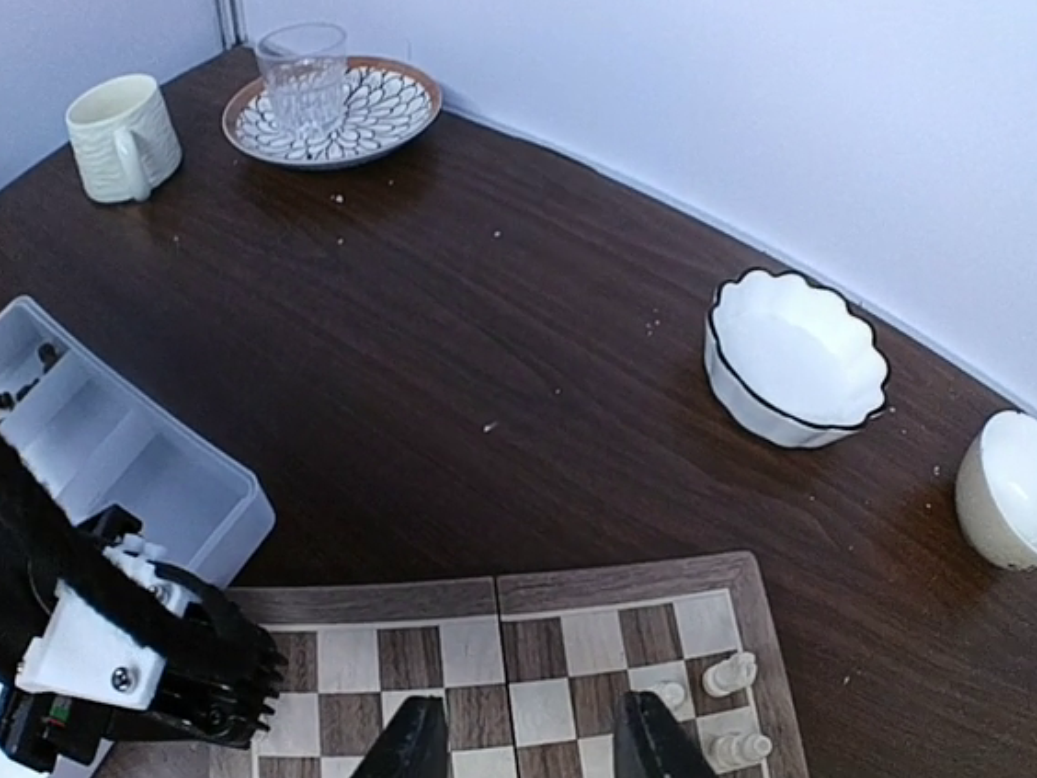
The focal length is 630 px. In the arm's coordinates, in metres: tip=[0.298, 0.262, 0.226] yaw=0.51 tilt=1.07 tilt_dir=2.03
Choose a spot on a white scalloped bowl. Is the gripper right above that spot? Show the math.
White scalloped bowl: pixel (797, 368)
Going straight down, the gripper lands at: (488, 771)
Gap right in the picture ≈ 0.217 m
Gap up in the picture ≈ 0.257 m
Picture right, in the arm's axes = (cos(yaw), sin(yaw)) = (cos(0.51), sin(0.51)) = (0.873, 0.488)
Picture up, in the arm's axes = (-sin(yaw), cos(yaw)) = (-0.488, 0.873)
Move = gap right · picture right + gap up · picture up = 0.217 · (0.873, 0.488) + 0.257 · (-0.488, 0.873) = (0.064, 0.330) m
New position = tip + move = (0.298, 0.262) + (0.064, 0.330) = (0.362, 0.592) m
Distance to move = √(0.064² + 0.330²) = 0.336 m
Lined up (within 0.02 m)? 0.336 ≥ 0.02, so no
